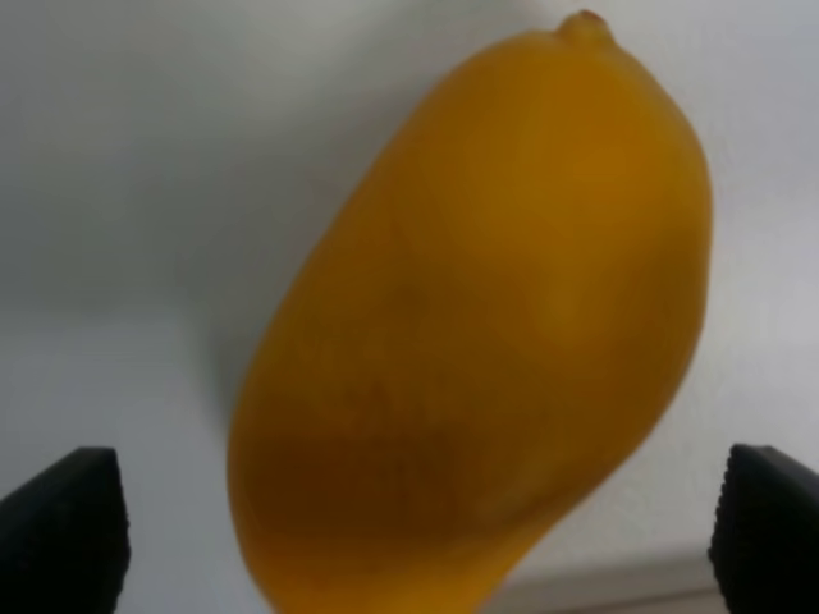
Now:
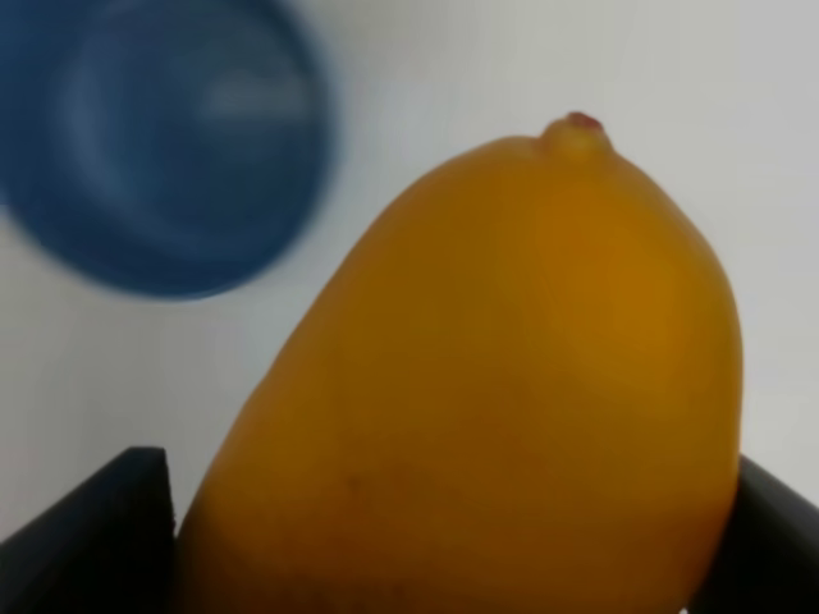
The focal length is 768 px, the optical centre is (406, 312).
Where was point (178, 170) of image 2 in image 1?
out of view
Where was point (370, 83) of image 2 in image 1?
out of view
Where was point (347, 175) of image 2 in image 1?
out of view
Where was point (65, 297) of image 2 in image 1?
out of view
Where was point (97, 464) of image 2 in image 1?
out of view
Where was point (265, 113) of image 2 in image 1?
out of view
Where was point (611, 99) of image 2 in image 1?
out of view
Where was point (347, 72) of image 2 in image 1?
out of view
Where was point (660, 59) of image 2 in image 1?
out of view
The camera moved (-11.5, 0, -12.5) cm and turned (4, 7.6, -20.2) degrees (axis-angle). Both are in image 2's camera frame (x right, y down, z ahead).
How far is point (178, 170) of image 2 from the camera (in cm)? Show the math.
In image 1: out of view, so can't triangulate
Depth by eye ~ 28.2 cm
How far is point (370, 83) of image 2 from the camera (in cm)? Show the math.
In image 1: out of view, so can't triangulate
Depth by eye ~ 27.9 cm
